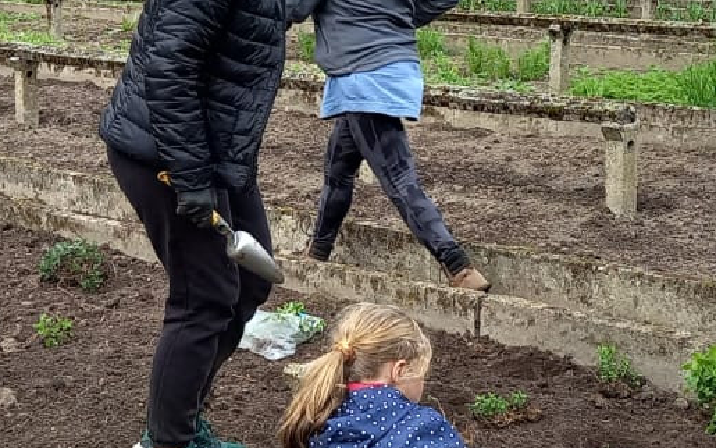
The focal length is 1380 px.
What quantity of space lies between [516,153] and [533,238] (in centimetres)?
199

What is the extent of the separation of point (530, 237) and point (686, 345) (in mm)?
2241

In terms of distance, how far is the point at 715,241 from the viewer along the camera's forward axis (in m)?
6.71

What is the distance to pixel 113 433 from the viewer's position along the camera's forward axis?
15.0 ft

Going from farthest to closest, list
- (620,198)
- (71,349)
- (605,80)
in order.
(605,80), (620,198), (71,349)

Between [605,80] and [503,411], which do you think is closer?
[503,411]

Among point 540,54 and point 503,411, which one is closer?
point 503,411

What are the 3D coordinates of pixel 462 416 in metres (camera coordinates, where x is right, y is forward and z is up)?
(0.35, 4.59, -0.64)

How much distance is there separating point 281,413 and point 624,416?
115cm

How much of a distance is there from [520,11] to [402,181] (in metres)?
8.39

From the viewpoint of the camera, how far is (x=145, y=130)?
3699 millimetres

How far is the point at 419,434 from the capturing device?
3.07 m

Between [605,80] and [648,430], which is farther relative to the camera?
[605,80]

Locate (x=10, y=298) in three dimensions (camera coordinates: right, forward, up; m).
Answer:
(-1.46, 5.83, -0.31)

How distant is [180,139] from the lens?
3.61 m

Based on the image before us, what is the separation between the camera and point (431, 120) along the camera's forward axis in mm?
8679

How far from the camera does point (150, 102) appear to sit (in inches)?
143

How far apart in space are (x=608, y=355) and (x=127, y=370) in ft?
5.68

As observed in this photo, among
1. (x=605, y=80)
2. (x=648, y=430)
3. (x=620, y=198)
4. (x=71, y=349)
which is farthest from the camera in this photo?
(x=605, y=80)

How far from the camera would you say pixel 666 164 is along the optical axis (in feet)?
27.2

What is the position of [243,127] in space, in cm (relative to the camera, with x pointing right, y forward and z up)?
(-31, 382, 27)

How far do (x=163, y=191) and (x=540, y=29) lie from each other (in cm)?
846

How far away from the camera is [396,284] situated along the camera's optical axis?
5487mm
